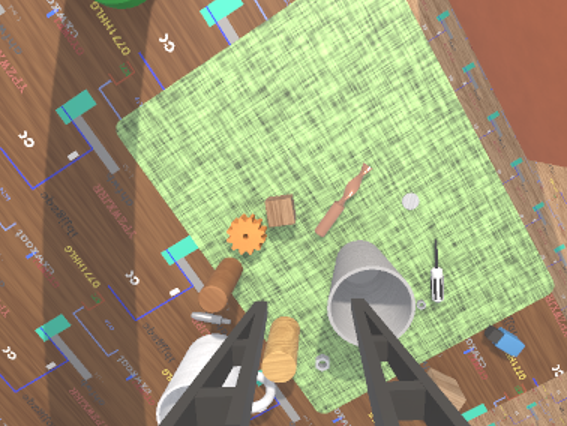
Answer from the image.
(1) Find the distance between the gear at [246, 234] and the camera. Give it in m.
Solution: It's about 0.45 m away.
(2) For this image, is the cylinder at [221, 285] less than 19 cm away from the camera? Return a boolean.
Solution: false
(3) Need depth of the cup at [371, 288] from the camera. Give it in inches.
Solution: That's 17 in.
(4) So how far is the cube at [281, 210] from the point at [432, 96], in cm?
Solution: The distance is about 20 cm.
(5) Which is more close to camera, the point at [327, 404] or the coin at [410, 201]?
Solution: The coin at [410, 201] is the nearer one.
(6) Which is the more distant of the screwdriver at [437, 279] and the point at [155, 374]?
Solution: Farther: the point at [155, 374]
